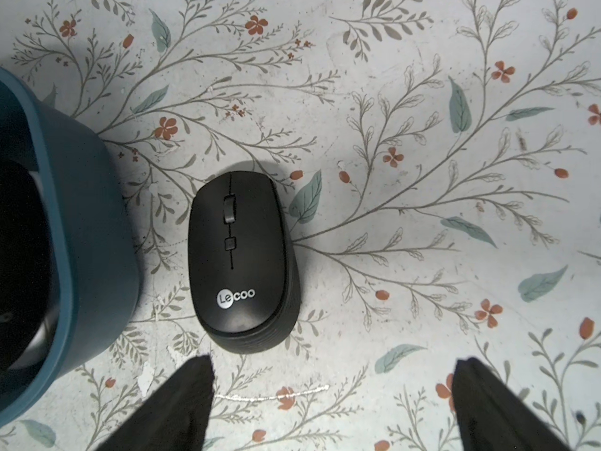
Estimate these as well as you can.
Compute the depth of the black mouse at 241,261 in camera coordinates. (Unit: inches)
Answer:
6.8 inches
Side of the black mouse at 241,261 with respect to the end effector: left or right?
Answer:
Left
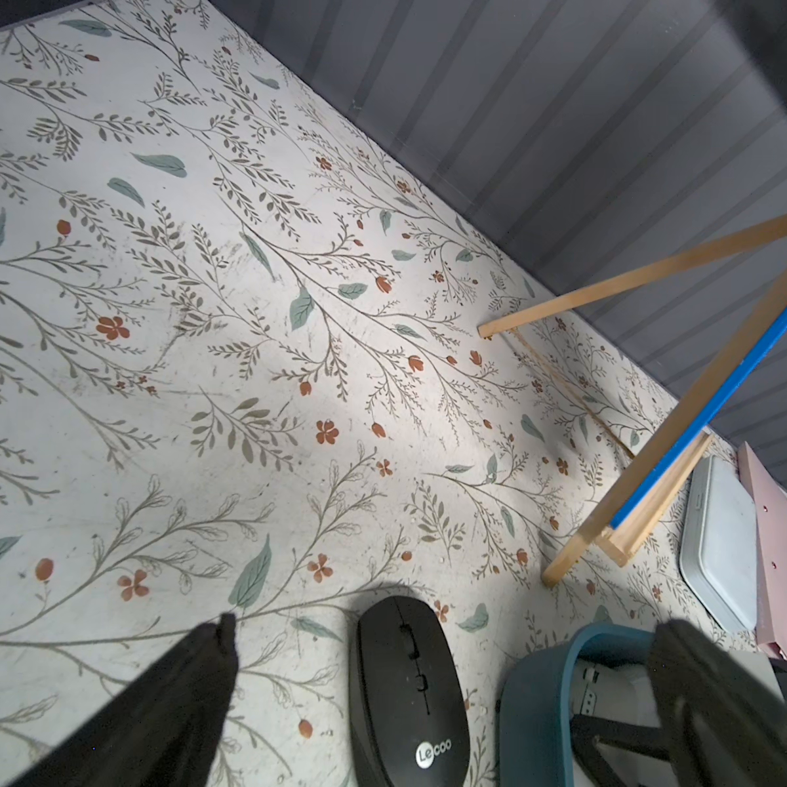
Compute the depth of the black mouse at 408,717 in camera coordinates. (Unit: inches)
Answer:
8.4 inches
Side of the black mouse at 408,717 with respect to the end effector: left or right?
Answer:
Left
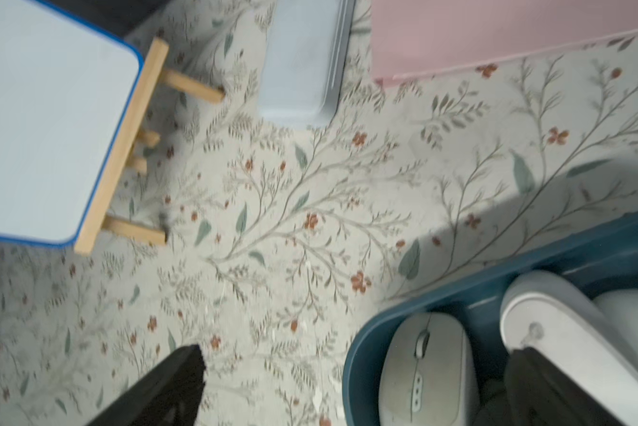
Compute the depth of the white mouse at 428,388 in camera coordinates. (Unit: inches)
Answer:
8.2 inches
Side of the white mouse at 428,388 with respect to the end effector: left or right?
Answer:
Right
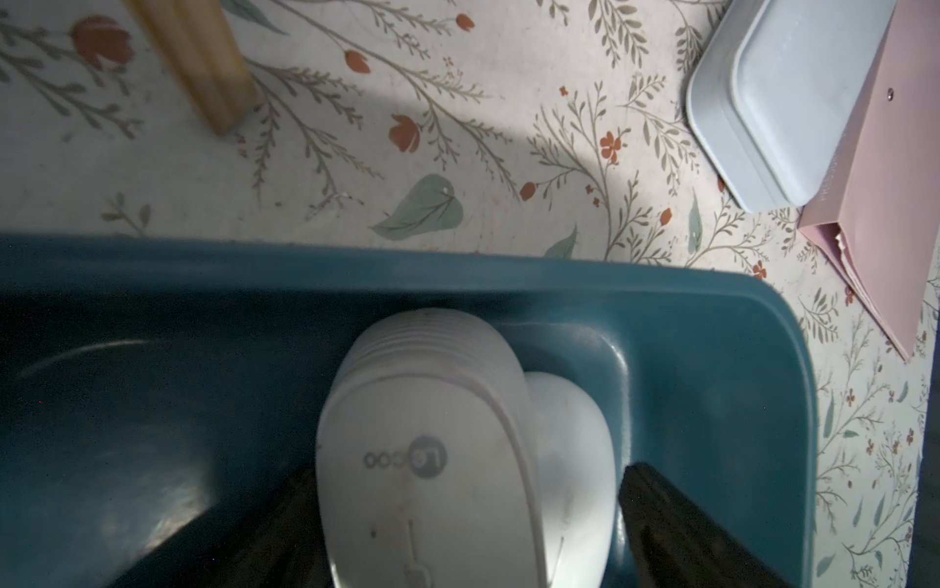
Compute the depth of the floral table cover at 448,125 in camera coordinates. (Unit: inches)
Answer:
4.7 inches
